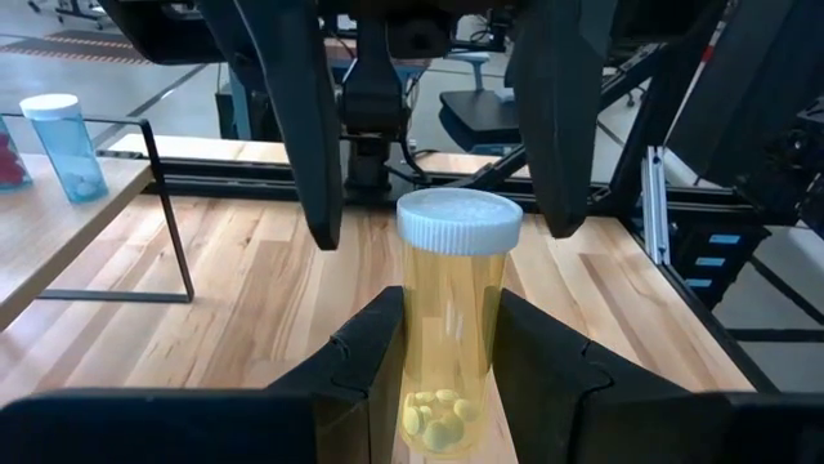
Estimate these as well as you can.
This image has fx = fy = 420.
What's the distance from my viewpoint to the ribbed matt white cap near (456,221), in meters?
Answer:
Roughly 0.081 m from the viewpoint.
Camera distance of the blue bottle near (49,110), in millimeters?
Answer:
Close to 234 mm.
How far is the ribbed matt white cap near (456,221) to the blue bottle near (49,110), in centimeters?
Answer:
About 27.2 cm.
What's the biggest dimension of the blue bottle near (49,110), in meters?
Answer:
0.064 m end to end.
